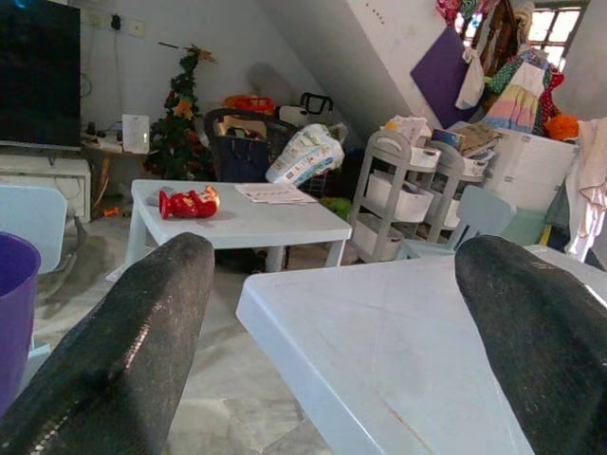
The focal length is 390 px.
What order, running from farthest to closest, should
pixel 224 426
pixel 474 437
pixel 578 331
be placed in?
pixel 224 426, pixel 474 437, pixel 578 331

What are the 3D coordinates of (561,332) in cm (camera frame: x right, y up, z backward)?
(4.4, -1.8, -6.5)

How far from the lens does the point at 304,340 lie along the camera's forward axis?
34.6cm

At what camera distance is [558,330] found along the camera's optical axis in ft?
0.215

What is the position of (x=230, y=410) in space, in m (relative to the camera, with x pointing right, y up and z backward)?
(-0.212, -0.552, -1.127)

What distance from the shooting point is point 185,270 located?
80mm

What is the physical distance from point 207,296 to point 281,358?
26.4cm

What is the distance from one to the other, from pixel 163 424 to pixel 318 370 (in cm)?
25.5

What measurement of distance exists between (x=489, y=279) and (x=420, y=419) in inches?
9.83

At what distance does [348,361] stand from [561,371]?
28.7 cm

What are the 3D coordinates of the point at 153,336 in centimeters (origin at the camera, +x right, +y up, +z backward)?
(-2.5, -1.9, -6.3)

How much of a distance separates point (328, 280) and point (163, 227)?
0.784 metres

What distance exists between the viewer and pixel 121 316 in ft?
0.204

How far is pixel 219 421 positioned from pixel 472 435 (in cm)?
97.2

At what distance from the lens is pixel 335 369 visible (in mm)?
321

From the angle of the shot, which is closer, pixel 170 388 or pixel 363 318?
pixel 170 388

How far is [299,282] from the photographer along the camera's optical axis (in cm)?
44.1

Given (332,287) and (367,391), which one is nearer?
(367,391)

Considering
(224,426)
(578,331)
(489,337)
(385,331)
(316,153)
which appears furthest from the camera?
(316,153)

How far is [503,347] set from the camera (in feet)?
0.260

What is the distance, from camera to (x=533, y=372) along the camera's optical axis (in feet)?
0.231

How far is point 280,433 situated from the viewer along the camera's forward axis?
1089 millimetres
